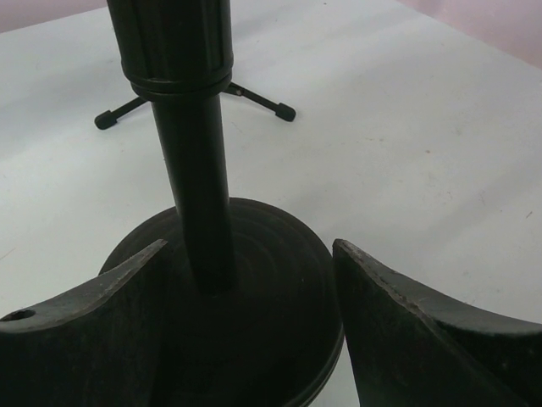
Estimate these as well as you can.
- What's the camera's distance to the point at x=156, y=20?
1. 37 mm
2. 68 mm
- 2.
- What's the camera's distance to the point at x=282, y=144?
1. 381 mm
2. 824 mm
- 1.
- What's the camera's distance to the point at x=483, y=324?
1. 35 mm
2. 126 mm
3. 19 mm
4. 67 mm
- 4.
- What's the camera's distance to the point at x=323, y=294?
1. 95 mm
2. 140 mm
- 2.
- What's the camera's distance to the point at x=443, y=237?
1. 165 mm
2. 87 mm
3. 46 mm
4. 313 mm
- 4.
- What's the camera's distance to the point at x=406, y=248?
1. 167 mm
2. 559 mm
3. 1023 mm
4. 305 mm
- 4.
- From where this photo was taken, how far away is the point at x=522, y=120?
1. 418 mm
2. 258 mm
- 1.
